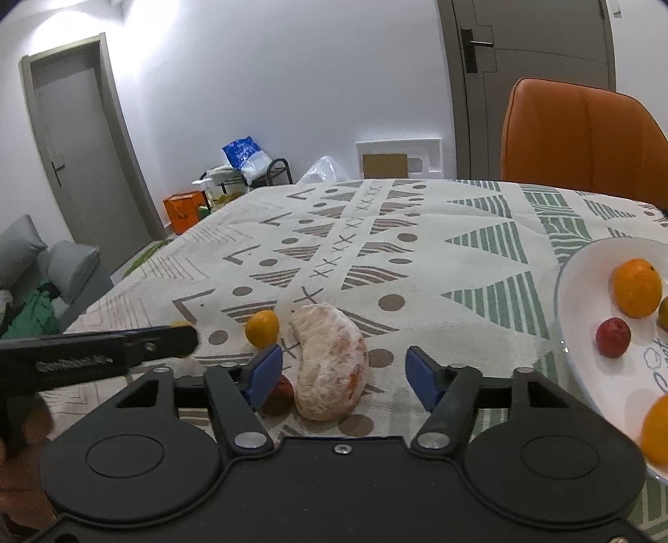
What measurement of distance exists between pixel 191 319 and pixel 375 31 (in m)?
1.596

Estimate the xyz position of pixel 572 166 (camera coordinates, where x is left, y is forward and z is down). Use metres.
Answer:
(-0.476, 0.488, -0.226)

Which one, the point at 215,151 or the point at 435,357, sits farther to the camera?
the point at 215,151

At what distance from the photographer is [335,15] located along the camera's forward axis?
119.1 cm

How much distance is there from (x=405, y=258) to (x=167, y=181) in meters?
2.714

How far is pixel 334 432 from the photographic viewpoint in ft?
0.492

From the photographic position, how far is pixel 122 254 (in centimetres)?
217.9

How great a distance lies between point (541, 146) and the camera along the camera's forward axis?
47.4cm

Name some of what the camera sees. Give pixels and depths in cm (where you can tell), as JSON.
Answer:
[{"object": "white plate", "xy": [580, 334], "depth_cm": 14.0}, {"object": "small orange fruit", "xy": [262, 328], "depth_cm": 20.6}, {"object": "small red fruit", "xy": [279, 394]}]

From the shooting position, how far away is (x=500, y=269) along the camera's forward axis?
0.226m

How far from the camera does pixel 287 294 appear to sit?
246mm

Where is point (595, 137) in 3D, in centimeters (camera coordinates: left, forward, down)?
(-54.6, 45.8, -30.0)

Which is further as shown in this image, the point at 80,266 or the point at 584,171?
the point at 80,266

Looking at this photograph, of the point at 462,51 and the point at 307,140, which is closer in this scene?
the point at 462,51

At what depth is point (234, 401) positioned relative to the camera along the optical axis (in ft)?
0.232

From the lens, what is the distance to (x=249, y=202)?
1.557 feet

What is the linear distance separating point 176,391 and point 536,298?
0.719 feet

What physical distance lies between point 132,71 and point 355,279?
113.72 inches
